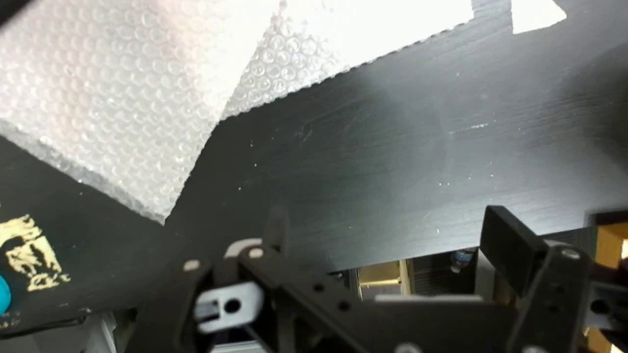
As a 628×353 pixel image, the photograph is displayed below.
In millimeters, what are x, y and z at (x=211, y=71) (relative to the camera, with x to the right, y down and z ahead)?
(-81, -82, 277)

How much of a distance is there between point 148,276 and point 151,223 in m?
0.058

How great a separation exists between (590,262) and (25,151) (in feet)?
1.288

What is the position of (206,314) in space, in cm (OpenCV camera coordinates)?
(-3.3, 4.1, 10.7)

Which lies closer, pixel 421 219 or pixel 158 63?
pixel 158 63

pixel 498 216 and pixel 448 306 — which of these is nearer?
pixel 448 306

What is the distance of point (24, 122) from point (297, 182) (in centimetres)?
22.7

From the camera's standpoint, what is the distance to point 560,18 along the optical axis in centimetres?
27.0

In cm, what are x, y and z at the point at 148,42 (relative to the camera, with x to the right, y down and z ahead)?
(-12.4, -10.0, 26.6)

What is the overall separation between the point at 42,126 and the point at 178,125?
11.4 centimetres

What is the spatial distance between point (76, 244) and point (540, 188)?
42.8 cm

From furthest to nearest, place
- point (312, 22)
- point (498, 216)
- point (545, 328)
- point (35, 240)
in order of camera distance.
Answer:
point (35, 240) > point (312, 22) > point (498, 216) > point (545, 328)

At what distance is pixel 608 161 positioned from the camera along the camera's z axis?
0.306m

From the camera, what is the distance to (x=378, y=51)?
0.901 feet

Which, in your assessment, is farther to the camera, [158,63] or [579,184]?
[579,184]

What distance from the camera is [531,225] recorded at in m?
0.325

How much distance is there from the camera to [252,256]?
0.370 feet

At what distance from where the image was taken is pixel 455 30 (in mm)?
273

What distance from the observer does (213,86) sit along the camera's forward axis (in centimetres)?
28.0

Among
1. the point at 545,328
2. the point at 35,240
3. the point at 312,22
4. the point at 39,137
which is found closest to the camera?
the point at 545,328

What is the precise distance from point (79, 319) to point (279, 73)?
0.330 meters

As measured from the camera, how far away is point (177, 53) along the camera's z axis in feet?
0.886

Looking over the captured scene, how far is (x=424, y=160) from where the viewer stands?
12.02 inches
